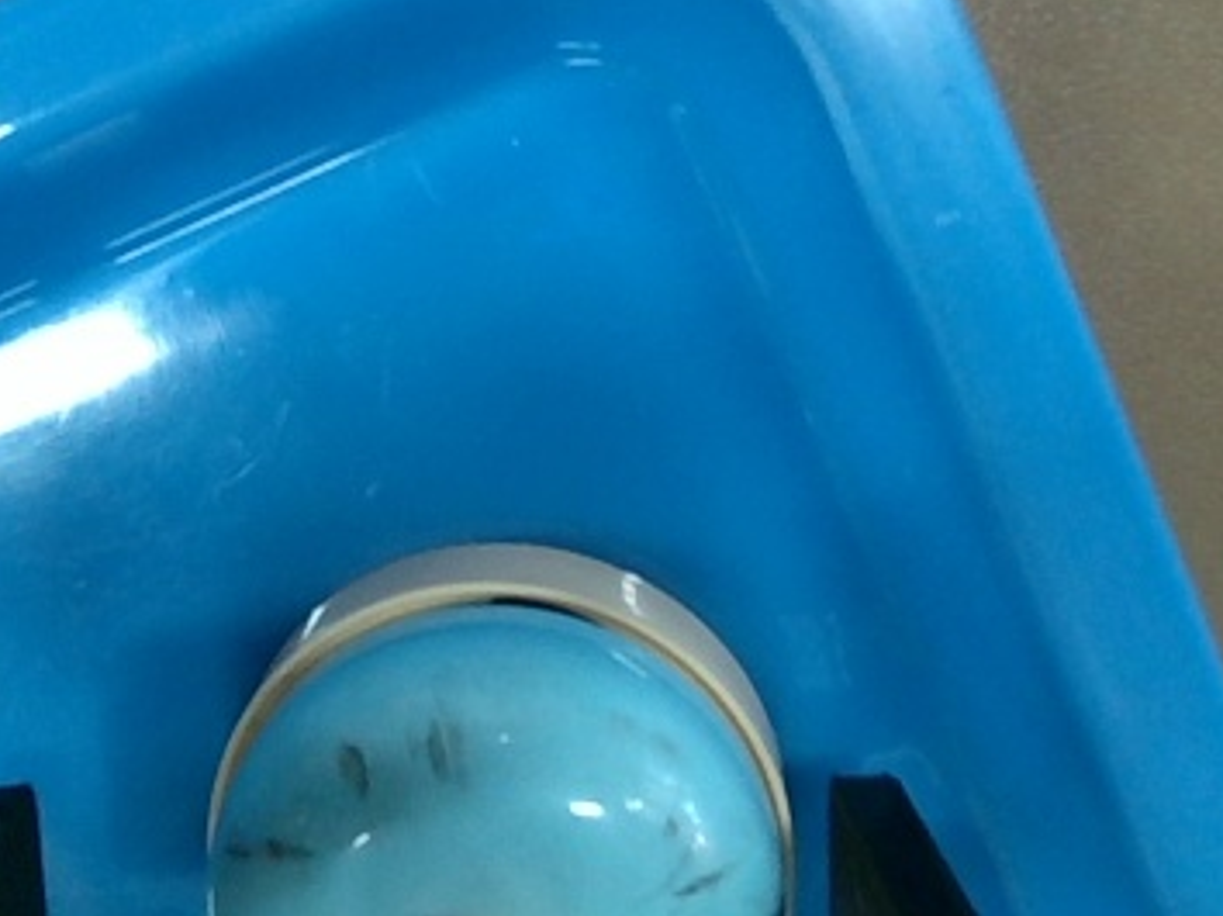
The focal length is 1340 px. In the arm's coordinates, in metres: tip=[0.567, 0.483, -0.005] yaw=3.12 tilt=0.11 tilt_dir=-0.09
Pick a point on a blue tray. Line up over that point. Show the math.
Blue tray: pixel (1034, 347)
Where the gripper would land: (435, 803)
Error right in the image ≈ 0.060 m
Error up in the image ≈ 0.061 m
Image right, in the arm's axes = (cos(yaw), sin(yaw)) = (cos(3.12), sin(3.12)) = (-1.000, 0.022)
Image up, in the arm's axes = (-sin(yaw), cos(yaw)) = (-0.022, -1.000)
Move = error right × image right + error up × image up = 0.060 × (-1.000, 0.022) + 0.061 × (-0.022, -1.000) = (-0.061, -0.060) m
Goal = tip + move = (0.567, 0.483) + (-0.061, -0.060) = (0.506, 0.423) m
Distance to move = √((-0.061)² + (-0.060)²) = 0.086 m
Lined up before the move (within 0.02 m)? 0.086 ≥ 0.02, so no
